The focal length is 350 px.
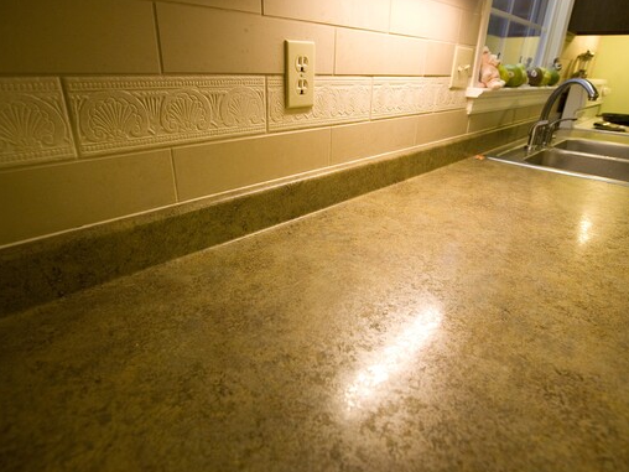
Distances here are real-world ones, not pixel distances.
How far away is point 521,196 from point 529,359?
656 millimetres

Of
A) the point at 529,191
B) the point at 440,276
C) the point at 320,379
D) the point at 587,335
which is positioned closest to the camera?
the point at 320,379

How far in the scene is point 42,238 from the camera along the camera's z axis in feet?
1.47

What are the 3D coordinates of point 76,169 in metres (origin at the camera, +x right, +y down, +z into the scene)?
(-0.31, -0.09, 0.46)

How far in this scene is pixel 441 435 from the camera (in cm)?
30

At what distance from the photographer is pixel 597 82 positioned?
231 centimetres

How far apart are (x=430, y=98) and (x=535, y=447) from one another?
93cm

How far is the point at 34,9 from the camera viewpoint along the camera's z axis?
1.25ft

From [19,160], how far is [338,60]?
566 millimetres

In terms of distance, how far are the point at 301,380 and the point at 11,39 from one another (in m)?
0.48

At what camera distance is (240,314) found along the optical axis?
1.50 feet

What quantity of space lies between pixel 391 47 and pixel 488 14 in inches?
20.7

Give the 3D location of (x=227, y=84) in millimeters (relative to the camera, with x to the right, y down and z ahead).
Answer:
(-142, -246, 561)

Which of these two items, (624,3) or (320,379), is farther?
(624,3)

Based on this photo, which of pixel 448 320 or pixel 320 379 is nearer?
pixel 320 379

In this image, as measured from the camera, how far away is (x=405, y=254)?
0.61 metres

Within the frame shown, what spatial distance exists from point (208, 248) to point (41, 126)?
287 millimetres

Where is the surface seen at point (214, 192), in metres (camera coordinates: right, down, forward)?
(-0.18, -0.08, 0.61)

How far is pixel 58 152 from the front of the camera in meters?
0.44

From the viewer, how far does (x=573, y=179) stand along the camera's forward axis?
1.05 m

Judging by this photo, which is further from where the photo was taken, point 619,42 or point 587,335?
point 619,42

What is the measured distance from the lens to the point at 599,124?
213 cm

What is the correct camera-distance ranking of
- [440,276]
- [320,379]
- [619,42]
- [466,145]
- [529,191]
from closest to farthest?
[320,379] < [440,276] < [529,191] < [466,145] < [619,42]
